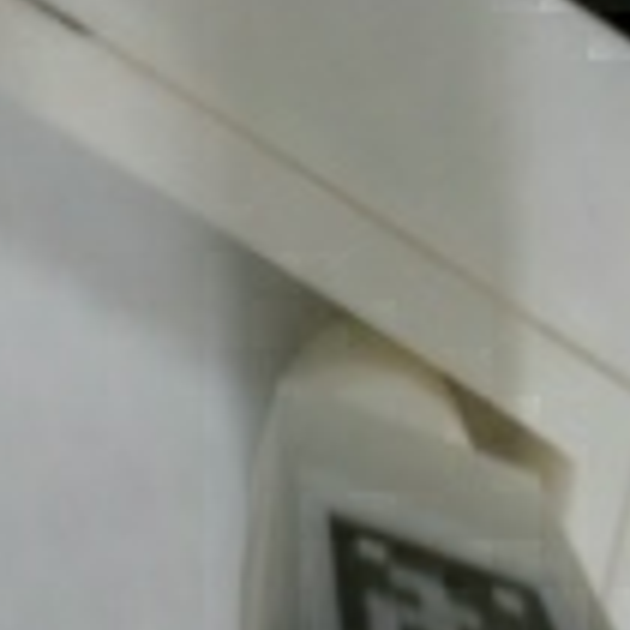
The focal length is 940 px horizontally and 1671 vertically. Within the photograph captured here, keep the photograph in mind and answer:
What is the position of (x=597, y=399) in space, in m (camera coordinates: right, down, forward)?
(0.034, 0.006, 0.113)

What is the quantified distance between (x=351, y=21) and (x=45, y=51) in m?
0.034

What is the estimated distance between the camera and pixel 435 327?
0.366 ft

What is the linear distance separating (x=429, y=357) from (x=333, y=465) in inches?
0.90

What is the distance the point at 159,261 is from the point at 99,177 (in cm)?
1.0

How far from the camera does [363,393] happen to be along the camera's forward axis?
11.6 centimetres

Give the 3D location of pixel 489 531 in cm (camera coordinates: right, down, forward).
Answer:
(1.7, 1.2, 9.4)

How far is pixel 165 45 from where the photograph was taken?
0.352 feet

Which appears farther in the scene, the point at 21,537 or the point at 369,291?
the point at 21,537

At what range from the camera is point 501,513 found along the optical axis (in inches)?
3.91

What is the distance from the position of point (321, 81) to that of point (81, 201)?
0.141 feet

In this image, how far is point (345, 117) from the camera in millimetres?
109

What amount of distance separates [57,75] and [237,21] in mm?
20

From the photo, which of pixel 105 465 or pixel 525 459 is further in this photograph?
pixel 105 465

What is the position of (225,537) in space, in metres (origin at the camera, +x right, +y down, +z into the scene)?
(-0.013, 0.018, 0.140)

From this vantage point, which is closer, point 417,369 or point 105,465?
point 417,369

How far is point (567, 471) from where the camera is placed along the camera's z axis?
11.4cm

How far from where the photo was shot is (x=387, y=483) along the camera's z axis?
0.317 ft

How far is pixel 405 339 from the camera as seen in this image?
11.2cm

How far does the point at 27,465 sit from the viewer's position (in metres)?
0.138

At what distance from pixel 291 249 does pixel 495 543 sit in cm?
3.2
